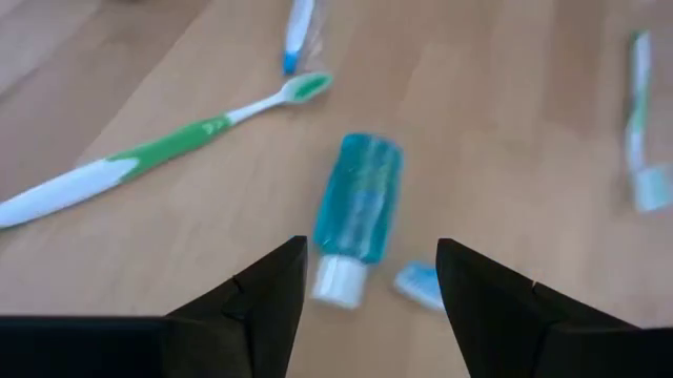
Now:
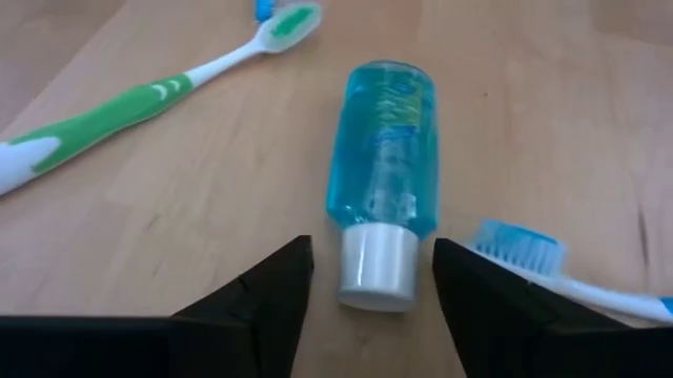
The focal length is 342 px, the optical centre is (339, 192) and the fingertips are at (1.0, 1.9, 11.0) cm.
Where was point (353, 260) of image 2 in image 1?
[326, 277]
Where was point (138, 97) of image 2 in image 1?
[193, 132]
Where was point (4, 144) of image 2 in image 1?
[103, 161]
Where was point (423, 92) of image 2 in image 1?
[392, 164]
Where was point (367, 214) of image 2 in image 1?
[338, 249]
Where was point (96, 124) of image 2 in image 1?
[162, 150]
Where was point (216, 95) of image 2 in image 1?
[247, 132]
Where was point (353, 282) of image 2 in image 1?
[324, 291]
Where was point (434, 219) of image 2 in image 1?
[379, 258]
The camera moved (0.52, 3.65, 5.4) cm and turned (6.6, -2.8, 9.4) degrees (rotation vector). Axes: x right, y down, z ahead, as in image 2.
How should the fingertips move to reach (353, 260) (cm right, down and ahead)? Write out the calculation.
Same point in image 1: (326, 277)
Lens distortion: small
Corrected for the turn = (326, 277) rotated by (-6.6, 2.8, -9.4) degrees = (360, 320)
Disparity in y = 320 - 260 = 60 px
Pixels from centre = 320 - 192 = 128 px
Depth = (focal length × move down - pixels from centre × move ahead) / disparity = (342 × 3.65 - 128 × 5.4) / 60 = (1248.3 - 691.2) / 60 = 557.1 / 60 = 9.3 cm
Right of the camera = (x - centre x) × depth / focal length = (353 - 339) × 9.3 / 342 = 0.4 cm
Down from the camera = (y - centre y) × depth / focal length = (260 - 192) × 9.3 / 342 = 1.8 cm
Offset = (right, down, depth) - fingertips = (0.4, 1.8, 9.3) - (1.0, 1.9, 11.0) = (-0.6, -0.1, -1.7) cm
Would closing now pinch that exact spot? yes
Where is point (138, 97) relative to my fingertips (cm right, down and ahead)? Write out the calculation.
Same point in image 1: (193, 132)
Lens distortion: small
Corrected for the turn = (193, 132) rotated by (-6.6, 2.8, -9.4) degrees = (209, 195)
Disparity in y = 195 - 97 = 98 px
Pixels from centre = 195 - 192 = 3 px
Depth = (focal length × move down - pixels from centre × move ahead) / disparity = (342 × 3.65 - 3 × 5.4) / 98 = (1248.3 - 16.2) / 98 = 1232.1 / 98 = 12.6 cm
Right of the camera = (x - centre x) × depth / focal length = (138 - 339) × 12.6 / 342 = -7.4 cm
Down from the camera = (y - centre y) × depth / focal length = (97 - 192) × 12.6 / 342 = -3.5 cm
Offset = (right, down, depth) - fingertips = (-7.4, -3.5, 12.6) - (1.0, 1.9, 11.0) = (-8.4, -5.4, 1.6) cm
Would closing now pinch that exact spot? no
